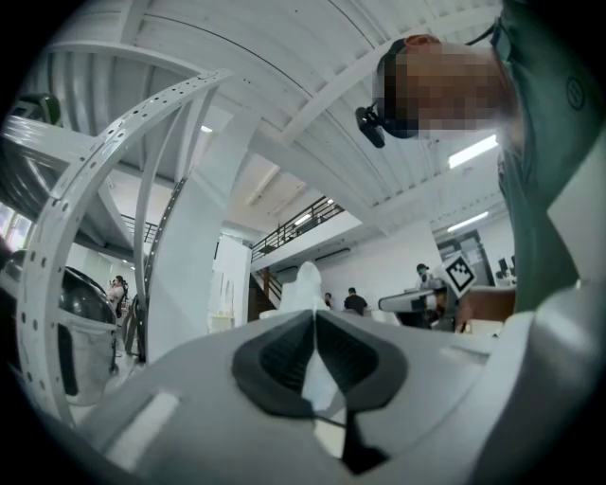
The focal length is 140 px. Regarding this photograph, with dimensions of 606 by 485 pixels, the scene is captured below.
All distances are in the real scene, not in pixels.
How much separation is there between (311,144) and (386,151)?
3.353 ft

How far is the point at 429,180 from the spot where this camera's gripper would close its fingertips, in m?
3.05

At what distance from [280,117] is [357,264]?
375.8 centimetres

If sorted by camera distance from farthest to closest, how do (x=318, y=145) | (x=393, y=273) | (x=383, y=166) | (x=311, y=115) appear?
(x=393, y=273), (x=383, y=166), (x=318, y=145), (x=311, y=115)

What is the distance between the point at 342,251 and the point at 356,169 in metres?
2.81

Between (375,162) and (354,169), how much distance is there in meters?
0.32

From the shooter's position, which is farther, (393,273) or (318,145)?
(393,273)

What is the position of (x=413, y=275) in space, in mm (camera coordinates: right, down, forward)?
(2559, 774, 2998)

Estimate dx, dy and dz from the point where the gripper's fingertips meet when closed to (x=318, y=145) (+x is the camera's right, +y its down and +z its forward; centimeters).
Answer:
(11.1, -112.2, 128.0)

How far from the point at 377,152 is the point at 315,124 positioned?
0.92 m

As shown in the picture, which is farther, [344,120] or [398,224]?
[398,224]

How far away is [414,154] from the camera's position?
5.101 ft

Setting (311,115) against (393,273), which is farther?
(393,273)

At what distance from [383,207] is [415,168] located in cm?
95.2

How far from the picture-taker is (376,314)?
9.581 ft

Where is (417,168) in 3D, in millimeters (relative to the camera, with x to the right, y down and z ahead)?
(1700, -1172, 1771)

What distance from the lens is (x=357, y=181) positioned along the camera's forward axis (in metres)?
2.00

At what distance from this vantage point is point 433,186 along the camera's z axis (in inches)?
79.24

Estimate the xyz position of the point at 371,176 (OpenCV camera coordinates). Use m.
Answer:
(0.966, -1.010, 1.961)

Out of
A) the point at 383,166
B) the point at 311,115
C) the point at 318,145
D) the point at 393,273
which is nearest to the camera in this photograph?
the point at 311,115

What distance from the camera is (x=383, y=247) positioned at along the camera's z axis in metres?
3.62

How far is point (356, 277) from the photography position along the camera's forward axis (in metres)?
3.85

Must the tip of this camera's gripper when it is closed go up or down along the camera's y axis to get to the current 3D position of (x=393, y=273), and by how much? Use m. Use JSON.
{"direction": "down", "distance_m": 0.708}

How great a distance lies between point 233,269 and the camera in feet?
7.70

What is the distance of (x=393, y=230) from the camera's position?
353.9 centimetres

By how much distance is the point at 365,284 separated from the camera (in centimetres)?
364.4
